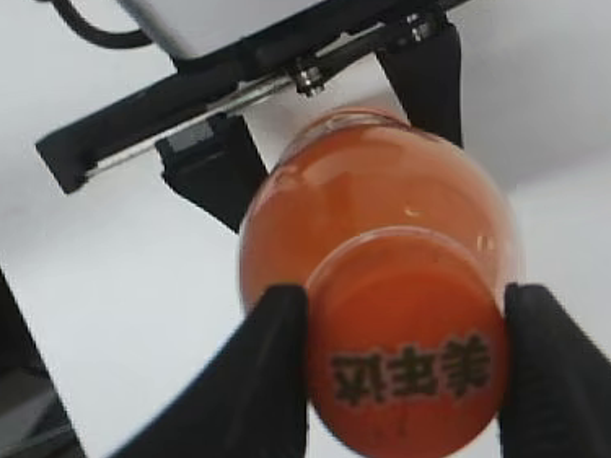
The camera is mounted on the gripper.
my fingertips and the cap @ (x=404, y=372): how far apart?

0.010 m.

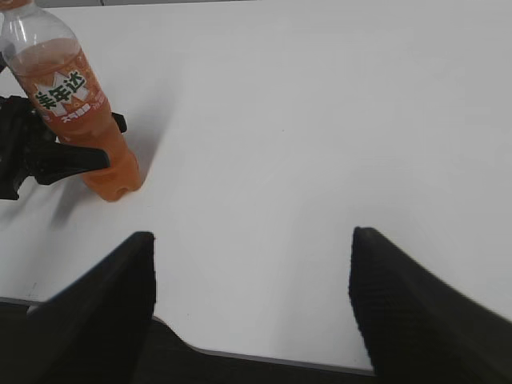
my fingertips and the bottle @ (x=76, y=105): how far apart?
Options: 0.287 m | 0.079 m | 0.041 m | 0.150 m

0.287 m

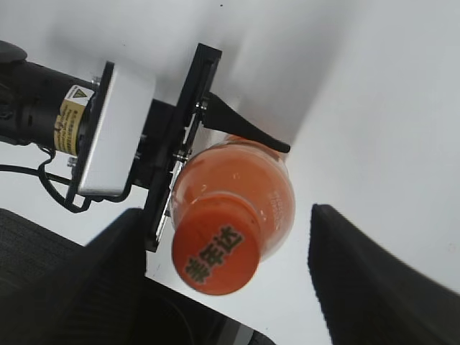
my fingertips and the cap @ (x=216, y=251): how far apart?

0.010 m.

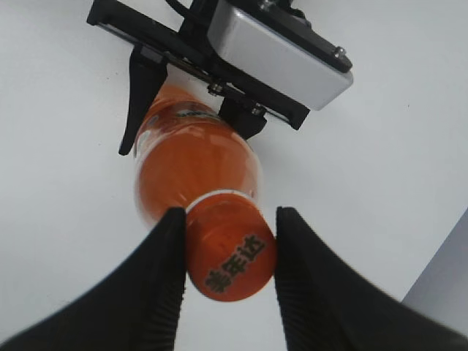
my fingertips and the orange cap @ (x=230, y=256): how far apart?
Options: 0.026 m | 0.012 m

0.012 m

